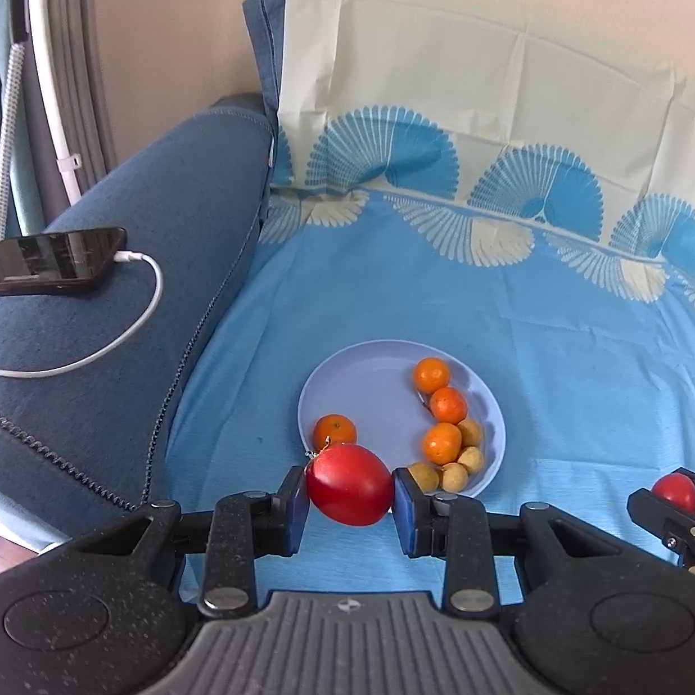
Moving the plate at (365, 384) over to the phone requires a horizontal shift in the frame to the left.
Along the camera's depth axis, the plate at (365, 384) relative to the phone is farther.
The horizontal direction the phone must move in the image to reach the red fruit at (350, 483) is right.
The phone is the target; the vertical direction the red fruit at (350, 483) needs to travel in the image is up.
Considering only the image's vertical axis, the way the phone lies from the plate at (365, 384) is up.
